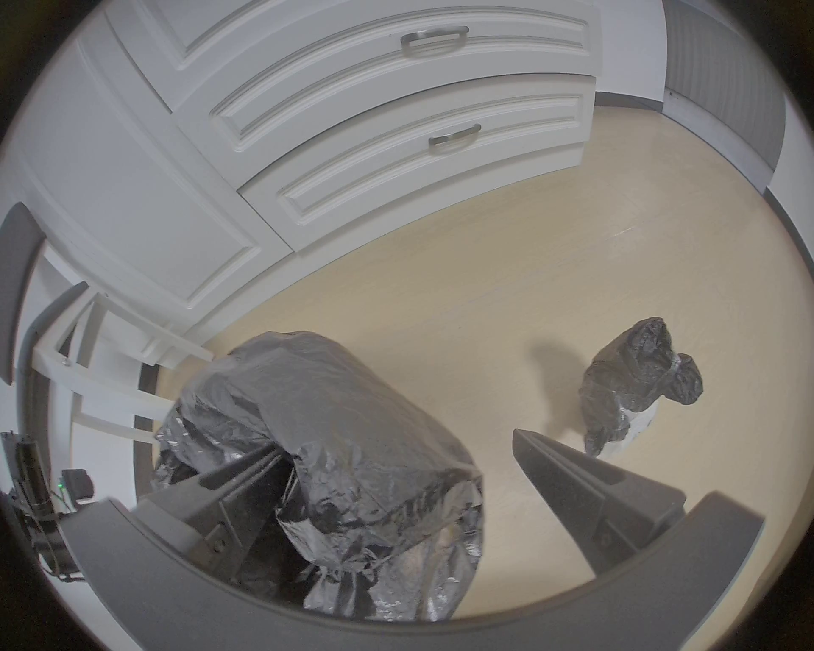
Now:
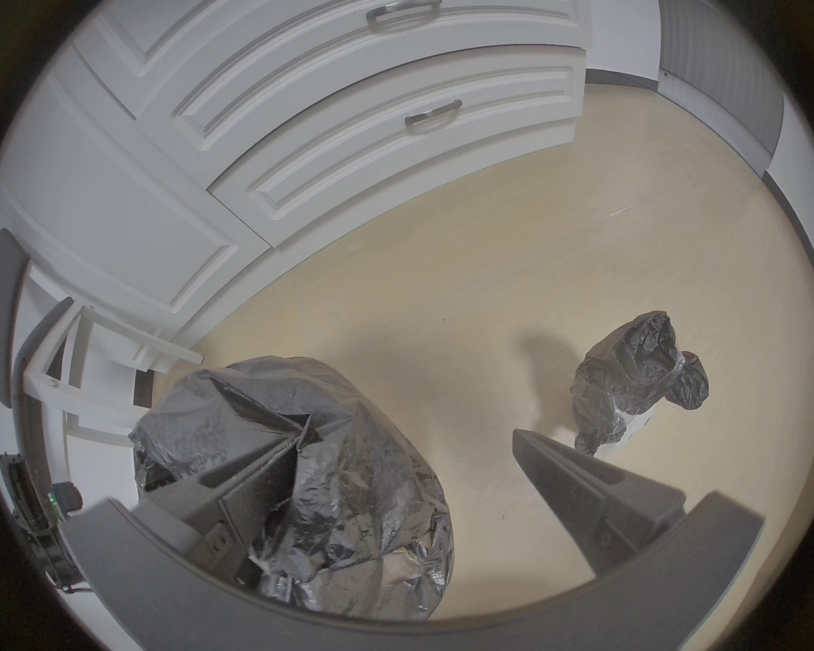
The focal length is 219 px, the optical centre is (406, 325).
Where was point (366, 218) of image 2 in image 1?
[385, 230]
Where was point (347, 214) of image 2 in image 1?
[368, 225]
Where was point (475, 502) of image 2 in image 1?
[487, 501]
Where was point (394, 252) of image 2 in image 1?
[412, 263]
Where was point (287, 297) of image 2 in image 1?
[305, 301]
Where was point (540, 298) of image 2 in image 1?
[550, 310]
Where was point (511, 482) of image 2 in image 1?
[522, 481]
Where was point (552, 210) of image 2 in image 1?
[561, 229]
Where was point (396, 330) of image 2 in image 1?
[414, 336]
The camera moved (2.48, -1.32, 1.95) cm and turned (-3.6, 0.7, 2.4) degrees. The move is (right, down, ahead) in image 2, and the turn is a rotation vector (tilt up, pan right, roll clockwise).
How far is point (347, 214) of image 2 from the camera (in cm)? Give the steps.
Match in image 1: (368, 225)
Lens distortion: too large to triangulate
Depth: about 42.9 cm
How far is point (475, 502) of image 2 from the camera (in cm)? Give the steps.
Match in image 1: (487, 501)
Lens distortion: too large to triangulate
Depth: about 22.7 cm
